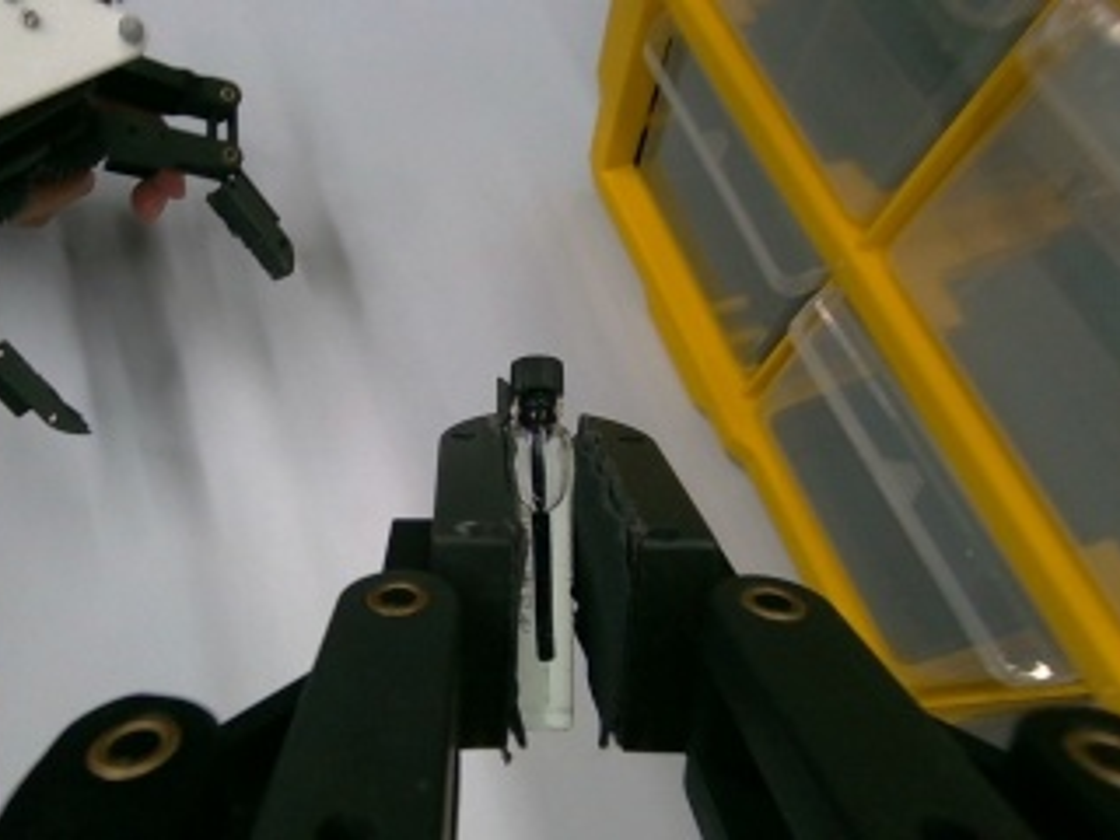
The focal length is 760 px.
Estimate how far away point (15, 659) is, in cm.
28.3
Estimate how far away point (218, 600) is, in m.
0.292
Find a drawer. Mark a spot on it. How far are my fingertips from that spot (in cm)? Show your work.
Where the fingertips would meet: at (524, 464), depth ≈ 11.2 cm
Drawer: at (978, 628), depth ≈ 19.8 cm
Ahead = object depth − fingertip depth = 19.8 − 11.2 = 8.6 cm
Right of the fingertips ≈ 12.6 cm
Down from the fingertips ≈ 4.8 cm
Straight-line distance = √(ahead² + right² + down²) = √(8.6² + 12.6² + 4.8²) = 16.0 cm
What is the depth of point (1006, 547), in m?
0.188
